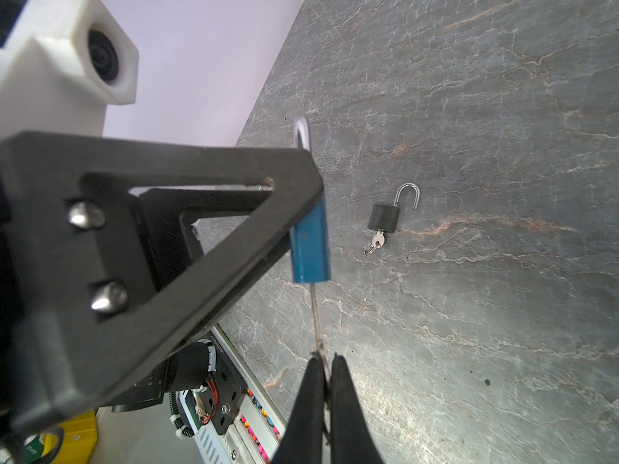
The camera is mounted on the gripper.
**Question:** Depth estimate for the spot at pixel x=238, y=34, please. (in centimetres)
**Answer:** 59.6 cm

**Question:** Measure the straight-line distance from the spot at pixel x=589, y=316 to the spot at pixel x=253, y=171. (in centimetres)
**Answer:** 25.5 cm

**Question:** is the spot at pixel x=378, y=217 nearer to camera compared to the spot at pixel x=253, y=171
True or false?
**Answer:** false

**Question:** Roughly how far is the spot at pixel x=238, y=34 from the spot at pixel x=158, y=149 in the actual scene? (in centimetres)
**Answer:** 66.7 cm

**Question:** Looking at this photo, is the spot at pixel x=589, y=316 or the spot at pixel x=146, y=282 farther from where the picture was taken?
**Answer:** the spot at pixel x=589, y=316

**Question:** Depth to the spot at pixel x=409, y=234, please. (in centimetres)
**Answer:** 28.4 cm

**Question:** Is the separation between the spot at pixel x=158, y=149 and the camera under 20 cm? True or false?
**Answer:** true

